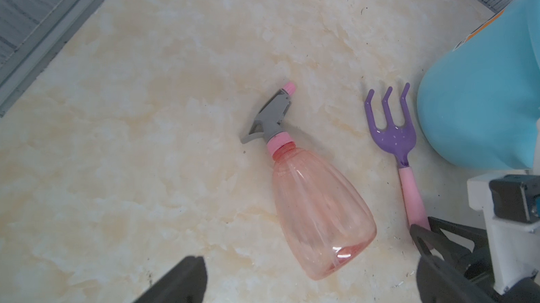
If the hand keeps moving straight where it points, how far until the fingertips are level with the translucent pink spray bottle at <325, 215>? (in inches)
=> about 3.5 inches
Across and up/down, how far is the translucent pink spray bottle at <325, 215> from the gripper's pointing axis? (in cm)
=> 1.9 centimeters to the right, 6.7 centimeters down
